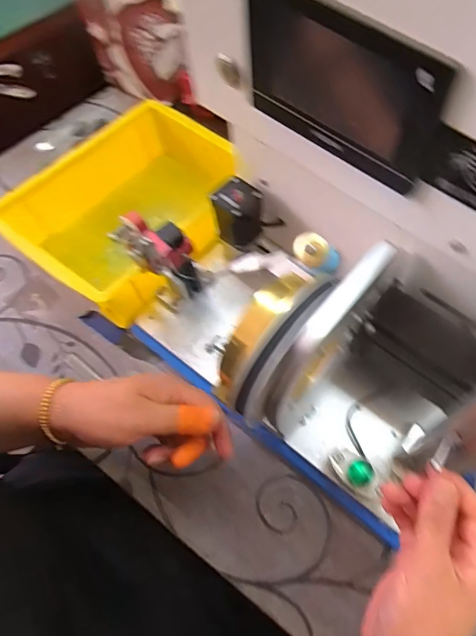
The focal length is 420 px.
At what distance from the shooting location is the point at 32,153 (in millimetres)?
731

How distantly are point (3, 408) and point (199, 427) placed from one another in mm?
151

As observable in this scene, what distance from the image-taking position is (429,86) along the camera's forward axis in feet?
0.65

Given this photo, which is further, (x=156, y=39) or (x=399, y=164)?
(x=156, y=39)

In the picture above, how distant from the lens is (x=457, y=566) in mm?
246

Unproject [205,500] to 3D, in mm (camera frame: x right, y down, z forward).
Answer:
(-24, 175, 413)

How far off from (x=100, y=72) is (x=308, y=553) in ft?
2.61

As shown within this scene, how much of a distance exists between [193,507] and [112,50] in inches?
25.93

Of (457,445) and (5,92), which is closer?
(457,445)

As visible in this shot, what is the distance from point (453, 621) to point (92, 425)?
0.925 feet

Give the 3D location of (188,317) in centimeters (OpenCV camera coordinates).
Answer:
(-4.7, 0.0, 48.3)

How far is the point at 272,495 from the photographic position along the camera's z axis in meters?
0.40

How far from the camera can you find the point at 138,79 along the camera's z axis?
70.2 centimetres

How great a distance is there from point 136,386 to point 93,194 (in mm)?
338

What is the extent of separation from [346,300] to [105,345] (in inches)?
13.19

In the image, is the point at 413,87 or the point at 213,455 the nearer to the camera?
the point at 413,87

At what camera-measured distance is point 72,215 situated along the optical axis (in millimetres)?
593

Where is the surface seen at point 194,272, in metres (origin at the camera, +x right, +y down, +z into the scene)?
(-0.040, -0.050, 0.486)

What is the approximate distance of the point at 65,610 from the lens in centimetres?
27.0

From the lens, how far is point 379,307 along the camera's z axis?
0.34 meters

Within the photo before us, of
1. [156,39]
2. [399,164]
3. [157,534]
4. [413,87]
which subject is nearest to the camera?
[413,87]

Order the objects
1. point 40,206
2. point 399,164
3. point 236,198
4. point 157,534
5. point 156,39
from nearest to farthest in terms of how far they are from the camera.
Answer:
1. point 399,164
2. point 157,534
3. point 236,198
4. point 40,206
5. point 156,39

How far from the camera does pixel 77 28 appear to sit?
2.331 feet
